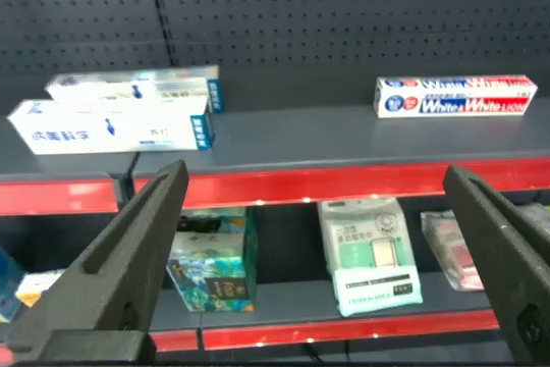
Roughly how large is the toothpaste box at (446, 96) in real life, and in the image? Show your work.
True span ≈ 19.9 cm
Endpoints: (375, 97), (534, 95)
Span in pixels = √((534 − 375)² + (97 − 95)²) = 159 px
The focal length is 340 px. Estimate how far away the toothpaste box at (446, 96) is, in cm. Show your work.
Distance = focal length × true span ÷ span in pixels = 340 × 19.9 ÷ 159 = 42.6 cm
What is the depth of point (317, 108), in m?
0.47
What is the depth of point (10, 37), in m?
0.54
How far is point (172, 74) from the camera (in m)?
0.43
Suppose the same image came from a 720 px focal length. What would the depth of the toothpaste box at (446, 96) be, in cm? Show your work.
Distance = focal length × true span ÷ span in pixels = 720 × 19.9 ÷ 159 = 90.1 cm
